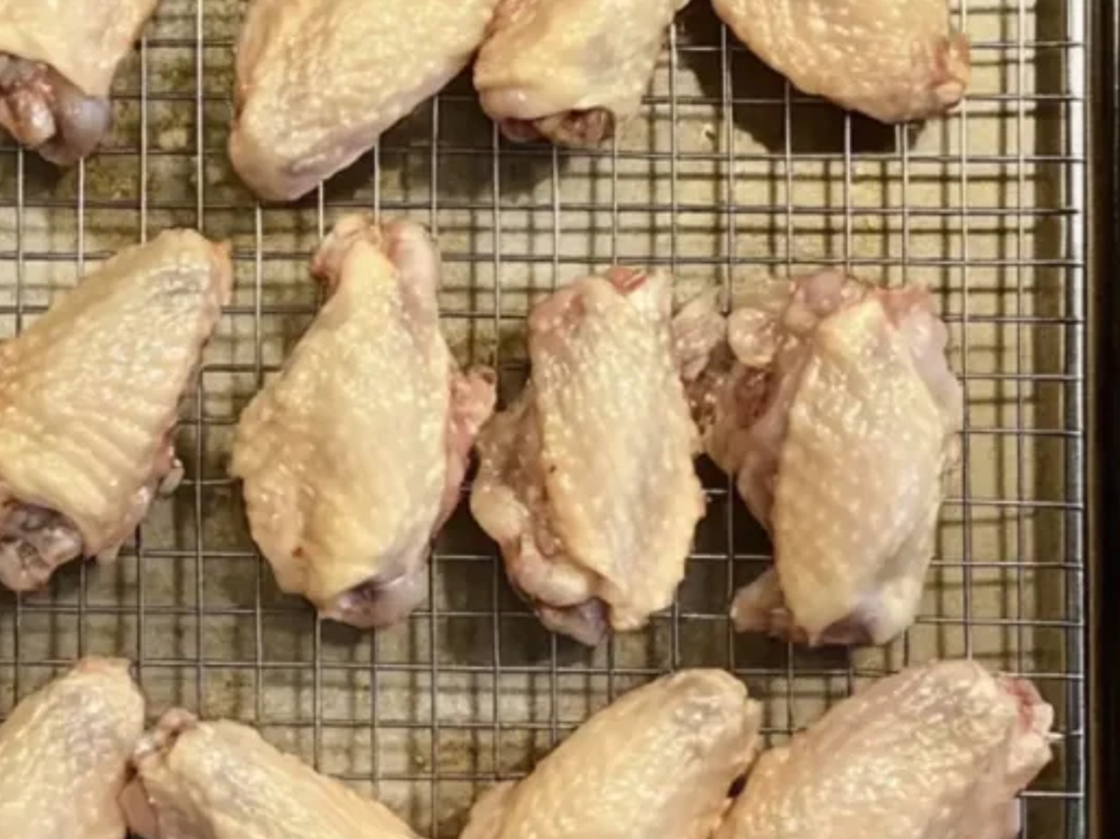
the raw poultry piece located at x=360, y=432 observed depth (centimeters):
64.9
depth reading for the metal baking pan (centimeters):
67.9
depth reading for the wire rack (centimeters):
67.7
